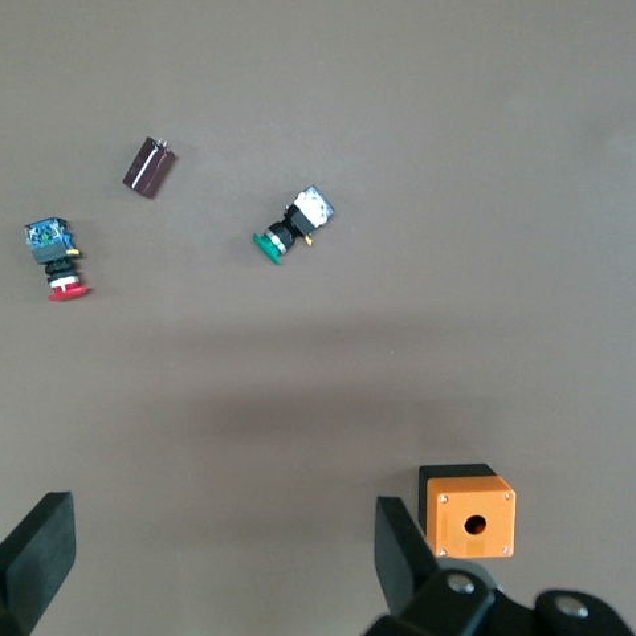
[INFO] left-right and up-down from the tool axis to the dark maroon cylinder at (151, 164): 9.3 centimetres left, then 16.9 centimetres up
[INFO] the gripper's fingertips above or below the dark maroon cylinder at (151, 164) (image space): below
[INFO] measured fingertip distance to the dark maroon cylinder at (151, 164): 39.9 centimetres
